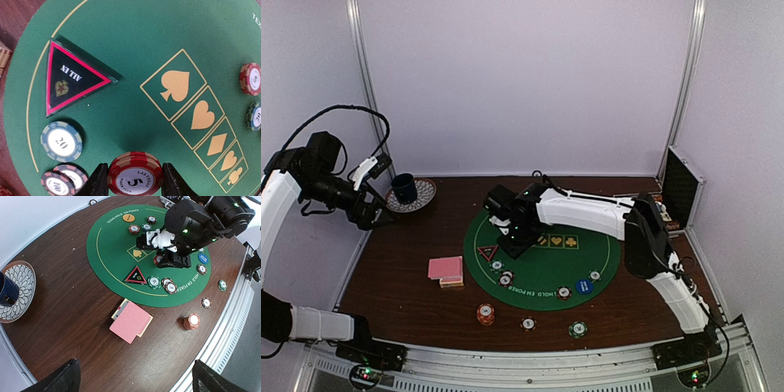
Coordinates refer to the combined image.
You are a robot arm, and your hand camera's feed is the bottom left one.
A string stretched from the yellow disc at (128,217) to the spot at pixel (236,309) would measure 0.566 m.
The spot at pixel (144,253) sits 0.445 m from the camera.
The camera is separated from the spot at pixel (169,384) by 0.328 m.
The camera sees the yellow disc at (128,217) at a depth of 0.490 m.
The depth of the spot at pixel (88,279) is 0.390 m.
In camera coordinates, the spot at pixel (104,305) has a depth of 0.373 m.
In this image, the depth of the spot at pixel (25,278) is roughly 0.347 m.
